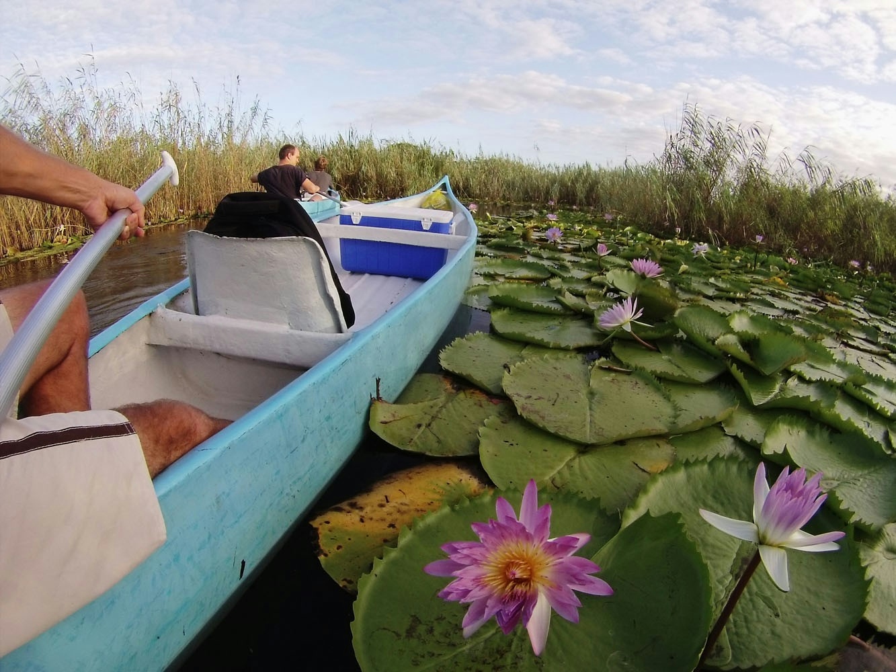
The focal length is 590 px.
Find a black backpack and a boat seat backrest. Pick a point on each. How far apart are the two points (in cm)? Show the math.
Black backpack: at (271, 226), depth ~ 150.7 cm
Boat seat backrest: at (263, 281), depth ~ 153.4 cm
Gap across the image ~ 14.0 cm
Depth gap = 153.4 - 150.7 = 2.7 cm
Straight-line distance = sqrt(gap across the image**2 + depth gap**2) = sqrt(14.0**2 + 2.7**2) = 14.3 cm
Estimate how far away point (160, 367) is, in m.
1.63
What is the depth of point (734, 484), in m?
1.14
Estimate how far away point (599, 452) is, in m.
1.38
